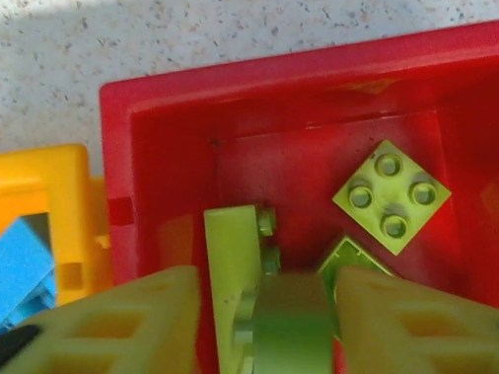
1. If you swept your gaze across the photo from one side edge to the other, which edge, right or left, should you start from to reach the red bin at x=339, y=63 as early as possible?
right
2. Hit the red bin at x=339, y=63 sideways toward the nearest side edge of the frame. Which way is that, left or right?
right
